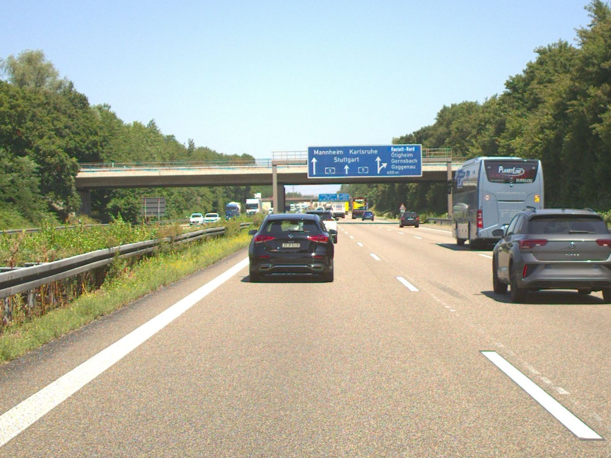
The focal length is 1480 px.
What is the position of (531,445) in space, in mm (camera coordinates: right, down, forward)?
(1476, 1409, 9649)

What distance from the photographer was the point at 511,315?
2133 centimetres

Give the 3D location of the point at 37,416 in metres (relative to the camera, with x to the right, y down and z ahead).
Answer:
(-1.96, 1.37, 10.87)

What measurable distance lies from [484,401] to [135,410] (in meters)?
2.79

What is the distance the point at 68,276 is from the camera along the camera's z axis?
21.6m

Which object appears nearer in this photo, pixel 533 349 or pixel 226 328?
pixel 533 349

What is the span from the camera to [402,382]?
1315 centimetres

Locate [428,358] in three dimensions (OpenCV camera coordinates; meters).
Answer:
(1.29, 1.34, 15.44)

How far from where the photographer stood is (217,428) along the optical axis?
1030 cm

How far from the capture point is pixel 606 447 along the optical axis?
31.6 ft

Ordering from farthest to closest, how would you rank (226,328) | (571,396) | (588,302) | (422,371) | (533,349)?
1. (588,302)
2. (226,328)
3. (533,349)
4. (422,371)
5. (571,396)

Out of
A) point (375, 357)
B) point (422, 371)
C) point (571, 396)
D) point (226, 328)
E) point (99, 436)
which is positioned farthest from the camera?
point (226, 328)

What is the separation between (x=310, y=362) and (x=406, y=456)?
18.6 feet

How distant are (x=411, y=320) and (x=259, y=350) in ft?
15.1

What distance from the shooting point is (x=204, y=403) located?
11517mm

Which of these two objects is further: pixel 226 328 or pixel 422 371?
pixel 226 328

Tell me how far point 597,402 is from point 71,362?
551 cm

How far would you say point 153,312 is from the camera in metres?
21.8

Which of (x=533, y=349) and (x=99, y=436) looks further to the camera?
(x=533, y=349)

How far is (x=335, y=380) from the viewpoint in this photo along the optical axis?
43.8 feet

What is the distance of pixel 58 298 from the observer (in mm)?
21830

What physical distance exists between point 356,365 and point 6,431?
198 inches

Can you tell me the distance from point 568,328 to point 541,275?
300cm
